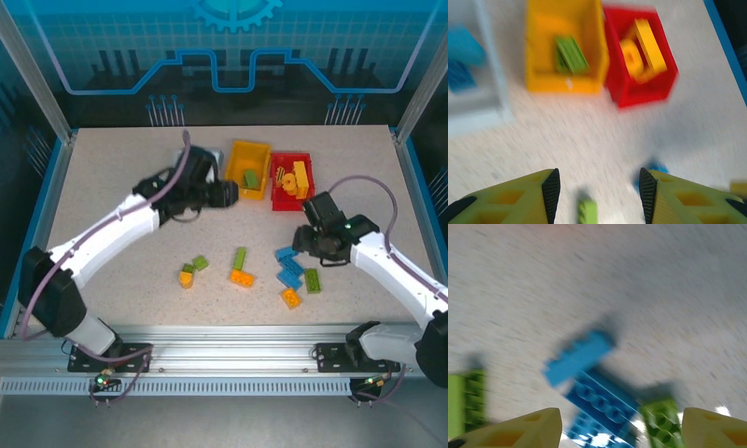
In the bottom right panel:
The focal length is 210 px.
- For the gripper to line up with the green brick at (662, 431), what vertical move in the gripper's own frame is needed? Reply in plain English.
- Target offset 0.08 meters down.
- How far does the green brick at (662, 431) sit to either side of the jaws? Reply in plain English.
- Close to 0.04 meters to the right.
